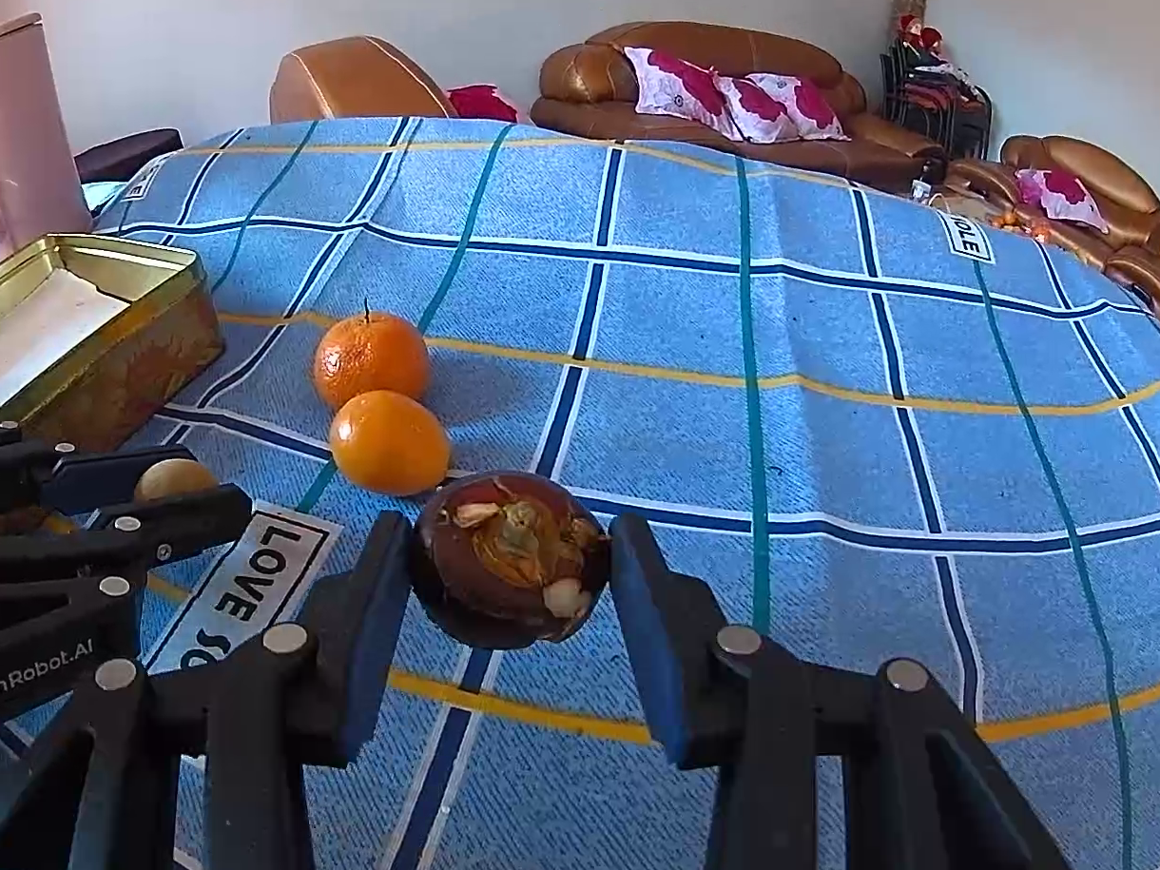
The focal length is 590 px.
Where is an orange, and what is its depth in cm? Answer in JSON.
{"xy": [391, 444], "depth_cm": 18.6}
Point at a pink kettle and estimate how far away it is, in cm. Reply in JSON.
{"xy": [21, 203], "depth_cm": 34.2}
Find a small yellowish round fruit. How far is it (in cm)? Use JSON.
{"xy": [168, 478], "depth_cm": 15.4}
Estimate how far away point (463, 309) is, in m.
0.290
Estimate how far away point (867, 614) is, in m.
0.148
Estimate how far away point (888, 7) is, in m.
2.832
